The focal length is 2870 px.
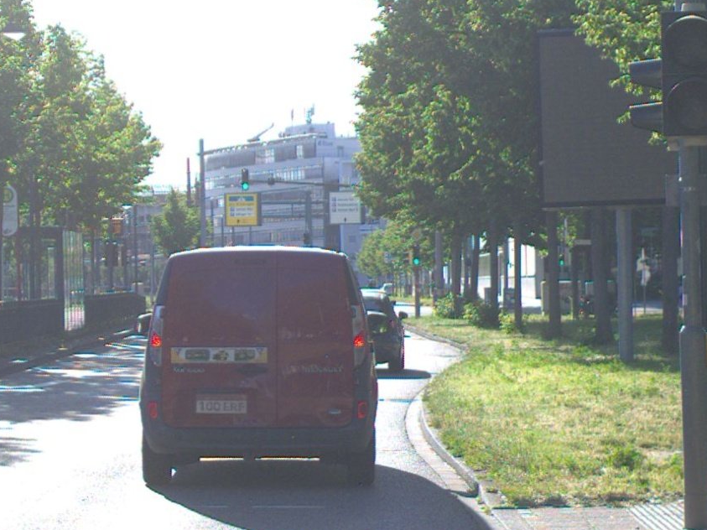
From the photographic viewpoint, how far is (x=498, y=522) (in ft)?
63.6

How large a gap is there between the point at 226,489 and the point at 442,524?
3.58 m

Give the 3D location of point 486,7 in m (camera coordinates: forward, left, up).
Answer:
(50.76, -2.33, 4.52)

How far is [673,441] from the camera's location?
2616 centimetres

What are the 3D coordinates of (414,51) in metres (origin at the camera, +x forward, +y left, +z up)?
(58.20, -1.23, 4.28)

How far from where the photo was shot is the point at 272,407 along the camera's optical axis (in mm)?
20410

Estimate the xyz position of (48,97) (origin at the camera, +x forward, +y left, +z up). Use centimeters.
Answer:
(4902, 520, 284)

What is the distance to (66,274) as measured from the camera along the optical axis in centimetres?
6937

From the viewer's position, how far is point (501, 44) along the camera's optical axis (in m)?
58.0

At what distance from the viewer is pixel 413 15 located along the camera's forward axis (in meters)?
58.4

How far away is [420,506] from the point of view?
20.4 metres

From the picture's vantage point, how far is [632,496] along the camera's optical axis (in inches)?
803

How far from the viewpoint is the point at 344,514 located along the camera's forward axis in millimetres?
19529
